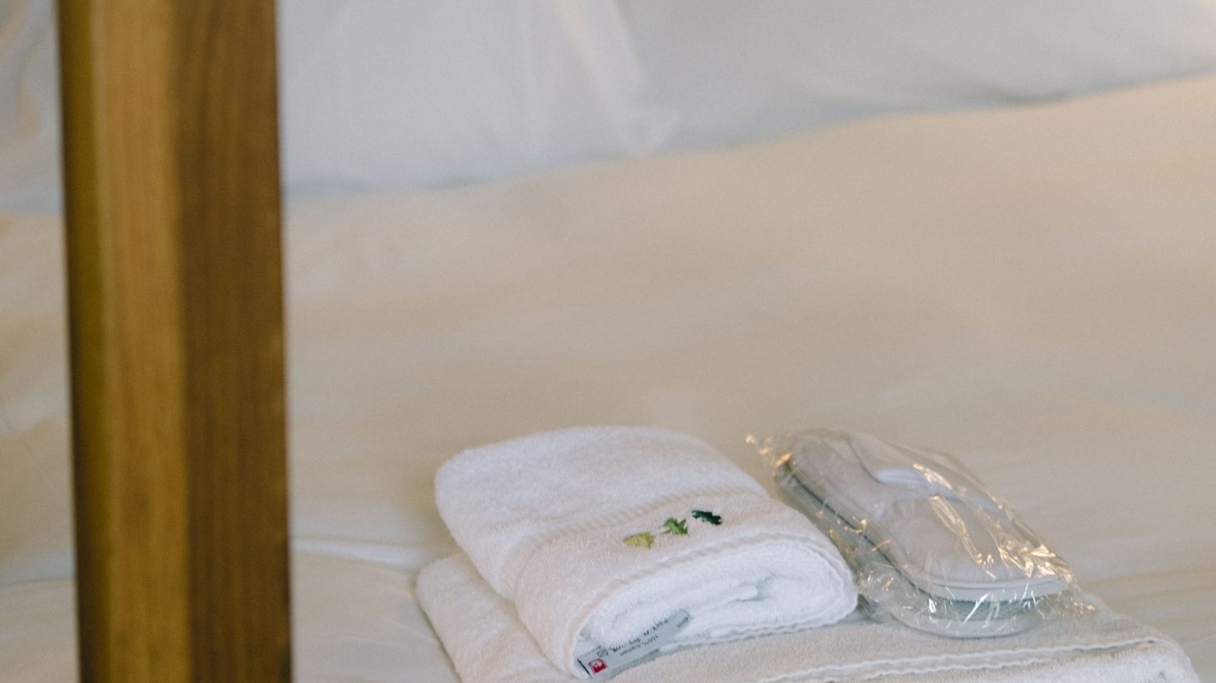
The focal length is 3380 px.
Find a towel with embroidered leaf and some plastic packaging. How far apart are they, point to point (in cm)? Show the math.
Towel with embroidered leaf: at (637, 546), depth ≈ 176.3 cm
Plastic packaging: at (922, 536), depth ≈ 178.5 cm
Offset in the image plane ≈ 15.1 cm
Depth offset = 178.5 - 176.3 = 2.2 cm
Total distance = √(offset in the image plane² + depth offset²) = √(15.1² + 2.2²) = 15.3 cm
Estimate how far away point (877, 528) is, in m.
1.815
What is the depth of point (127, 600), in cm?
142.2
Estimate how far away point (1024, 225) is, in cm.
251.9
